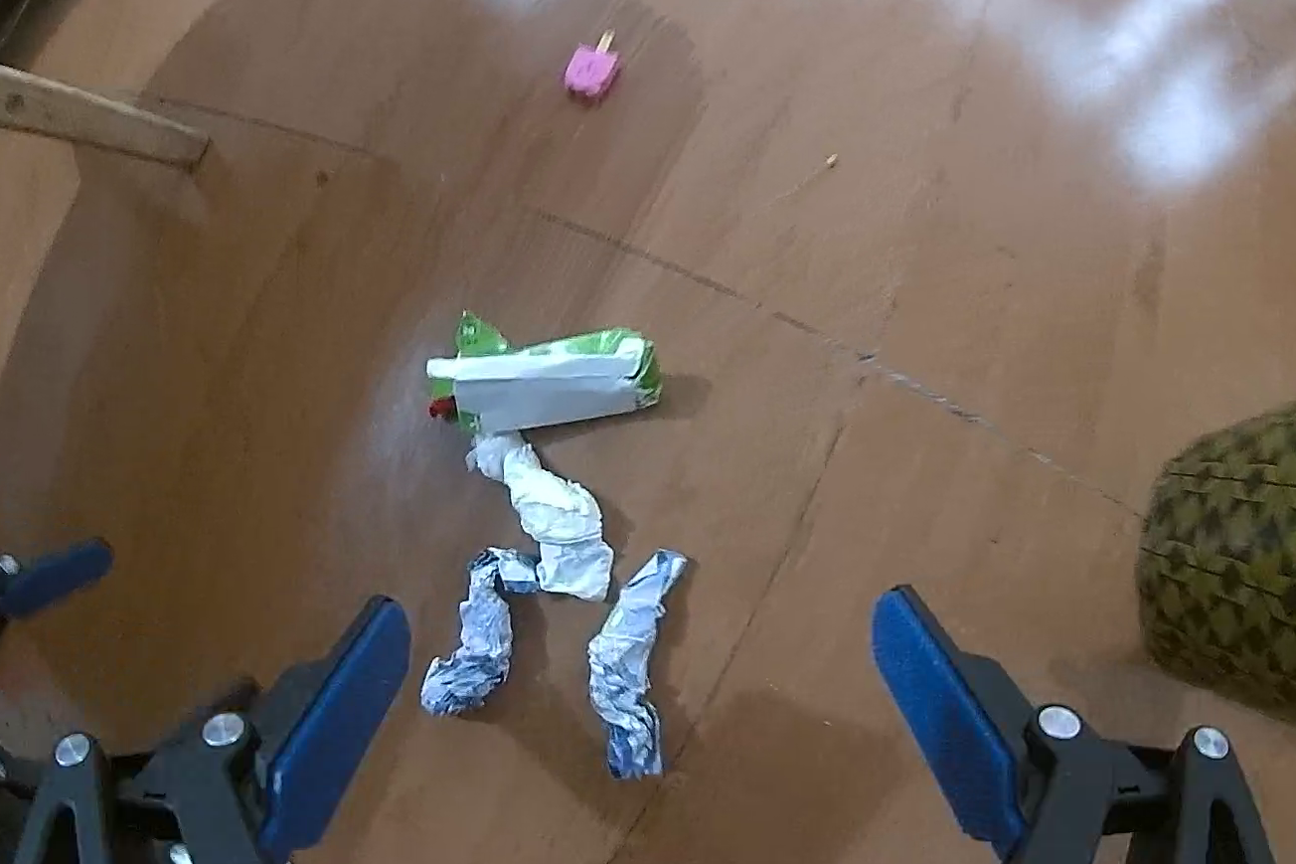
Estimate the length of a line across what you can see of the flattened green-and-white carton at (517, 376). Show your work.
Real span ≈ 12.7 cm
Edge pixels: (426, 368), (660, 391)
Apparent span = sqrt((660 - 426)^2 + (391 - 368)^2) = 235 px
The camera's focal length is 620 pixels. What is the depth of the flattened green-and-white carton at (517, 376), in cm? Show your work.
Depth = focal length * real span / apparent span = 620 * 12.7 / 235 = 33.5 cm
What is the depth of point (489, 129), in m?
0.389
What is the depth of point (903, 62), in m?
0.373
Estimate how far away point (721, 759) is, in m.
0.325
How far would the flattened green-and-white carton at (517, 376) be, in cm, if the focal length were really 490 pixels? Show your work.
Depth = focal length * real span / apparent span = 490 * 12.7 / 235 = 26.5 cm
